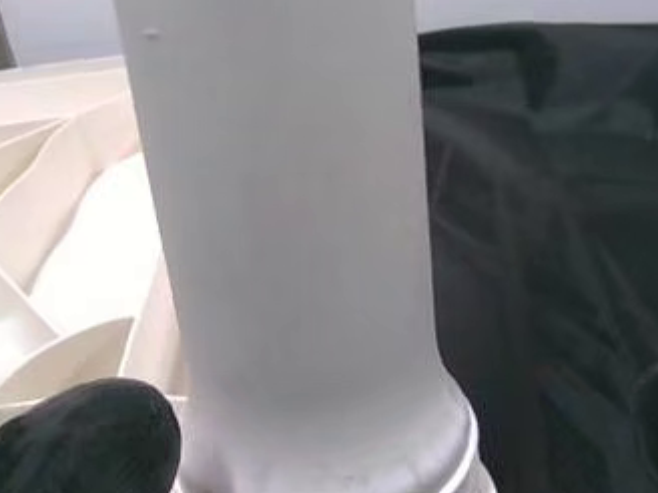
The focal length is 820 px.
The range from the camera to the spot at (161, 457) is 3.9 inches.
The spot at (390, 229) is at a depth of 3.8 inches.
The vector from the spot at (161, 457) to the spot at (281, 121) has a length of 1.7 inches.
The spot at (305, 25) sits 3.3 inches from the camera.
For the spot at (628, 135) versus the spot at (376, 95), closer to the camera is the spot at (376, 95).
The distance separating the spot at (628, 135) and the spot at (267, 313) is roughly 11.9 inches.
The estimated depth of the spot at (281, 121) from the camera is 3.5 inches.
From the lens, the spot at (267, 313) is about 3.8 inches away.
